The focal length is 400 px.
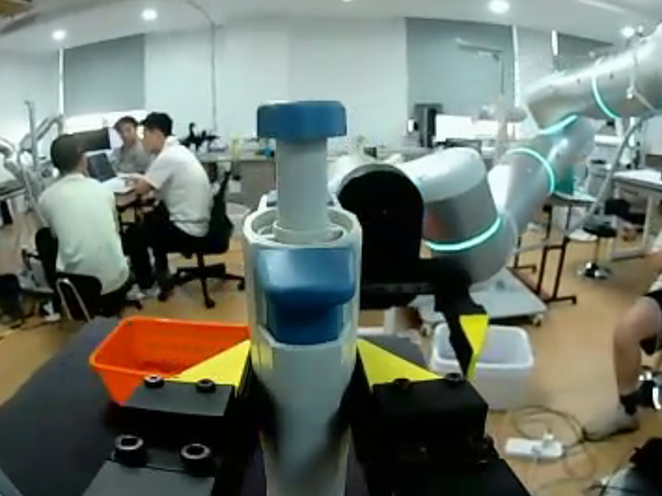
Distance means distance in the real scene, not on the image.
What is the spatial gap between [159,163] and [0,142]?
121.8 centimetres

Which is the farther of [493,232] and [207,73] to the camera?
[207,73]

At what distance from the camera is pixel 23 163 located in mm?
2069

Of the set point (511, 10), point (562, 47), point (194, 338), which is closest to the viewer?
point (194, 338)

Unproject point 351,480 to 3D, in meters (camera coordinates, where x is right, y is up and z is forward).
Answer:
(0.030, -0.291, 0.434)

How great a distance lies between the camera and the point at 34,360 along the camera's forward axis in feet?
5.449

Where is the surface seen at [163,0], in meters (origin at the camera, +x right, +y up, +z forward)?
(-1.768, 2.595, 3.326)

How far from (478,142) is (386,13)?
7.148ft

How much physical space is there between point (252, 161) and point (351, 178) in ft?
12.123

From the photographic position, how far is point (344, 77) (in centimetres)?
492.1

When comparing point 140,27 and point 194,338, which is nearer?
point 194,338

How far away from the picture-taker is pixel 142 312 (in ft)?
7.571

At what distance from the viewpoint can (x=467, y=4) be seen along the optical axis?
3904 millimetres

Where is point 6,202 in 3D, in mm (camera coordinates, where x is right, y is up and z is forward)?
(-4307, 458, 3958)

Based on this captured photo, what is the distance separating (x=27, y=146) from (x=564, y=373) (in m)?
3.974

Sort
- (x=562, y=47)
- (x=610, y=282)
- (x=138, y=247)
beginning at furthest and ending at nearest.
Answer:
1. (x=562, y=47)
2. (x=610, y=282)
3. (x=138, y=247)

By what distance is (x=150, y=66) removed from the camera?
480.0cm

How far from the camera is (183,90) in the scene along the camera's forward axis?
4.928 meters

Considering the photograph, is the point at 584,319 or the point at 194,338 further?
the point at 584,319

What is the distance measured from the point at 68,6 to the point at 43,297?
310.6cm

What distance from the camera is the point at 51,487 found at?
0.341 m

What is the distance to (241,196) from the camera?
13.098 ft

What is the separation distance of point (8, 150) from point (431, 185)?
2803 mm
